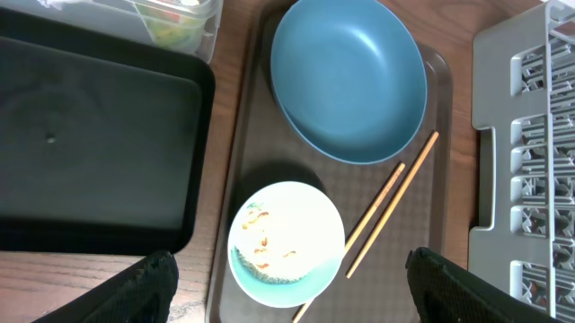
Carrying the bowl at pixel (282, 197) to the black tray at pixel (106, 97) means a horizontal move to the left in the frame.
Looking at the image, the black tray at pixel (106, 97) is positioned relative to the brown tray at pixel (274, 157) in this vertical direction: up.
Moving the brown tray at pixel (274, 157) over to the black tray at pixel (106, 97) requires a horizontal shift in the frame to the left.
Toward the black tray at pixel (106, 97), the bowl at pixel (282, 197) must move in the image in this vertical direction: up.
